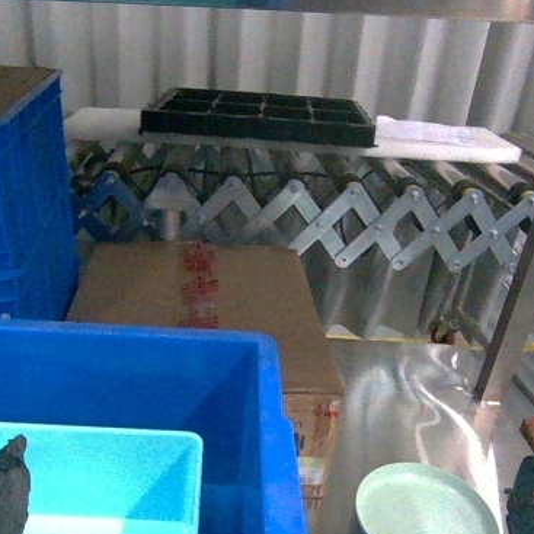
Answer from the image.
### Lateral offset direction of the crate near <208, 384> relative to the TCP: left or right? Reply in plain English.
With respect to the fingers, the crate near <208, 384> is located on the left.

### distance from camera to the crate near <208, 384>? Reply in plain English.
From the viewpoint of this photo, the crate near <208, 384> is 527mm away.

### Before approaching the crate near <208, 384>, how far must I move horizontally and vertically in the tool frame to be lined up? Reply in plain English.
To line the gripper up with the crate near <208, 384> in its own frame, it should move 21mm to the left and 234mm down.

